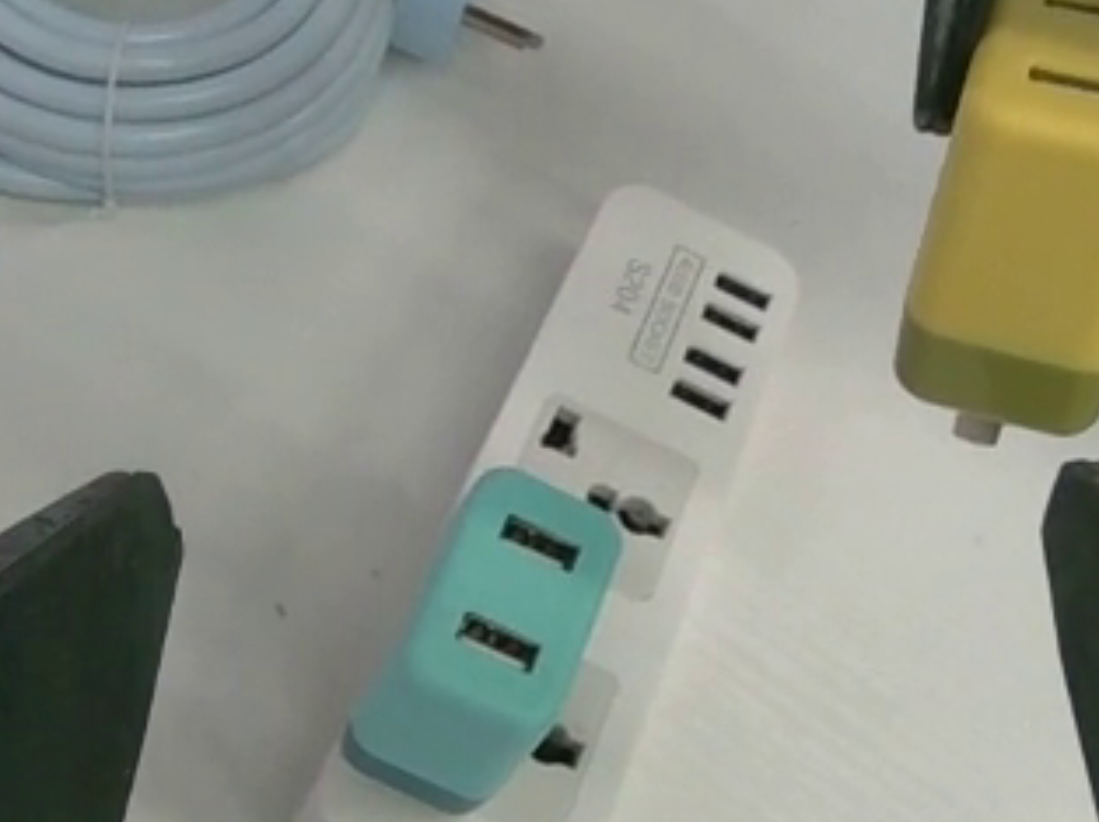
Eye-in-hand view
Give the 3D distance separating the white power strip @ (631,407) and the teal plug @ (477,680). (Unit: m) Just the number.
0.099
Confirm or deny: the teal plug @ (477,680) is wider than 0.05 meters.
Nope.
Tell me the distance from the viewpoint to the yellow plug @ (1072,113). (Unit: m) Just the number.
0.164
